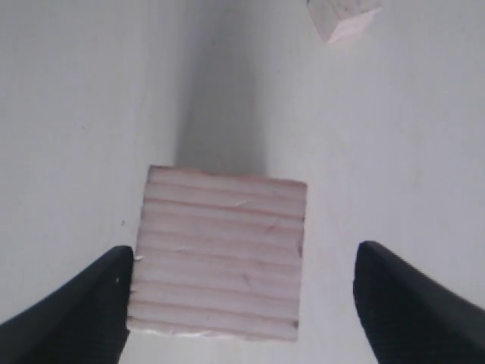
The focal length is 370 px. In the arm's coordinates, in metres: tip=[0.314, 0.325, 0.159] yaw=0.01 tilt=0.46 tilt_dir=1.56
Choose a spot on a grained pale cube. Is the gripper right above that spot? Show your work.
Grained pale cube: at (217, 268)
Where the gripper would land: (246, 272)
Offset right in the picture: about -0.009 m
Offset up in the picture: about 0.003 m
Picture right, in the arm's axes = (cos(yaw), sin(yaw)) = (cos(0.01), sin(0.01)) = (1.000, 0.010)
Picture up, in the arm's axes = (-sin(yaw), cos(yaw)) = (-0.010, 1.000)
Move = offset right * picture right + offset up * picture up = -0.009 * (1.000, 0.010) + 0.003 * (-0.010, 1.000) = (-0.009, 0.003) m
New position = tip + move = (0.314, 0.325) + (-0.009, 0.003) = (0.305, 0.328) m
Distance to move = sqrt((-0.009)^2 + 0.003^2) = 0.009 m
Lined up (within 0.02 m)? 0.009 < 0.02, so yes
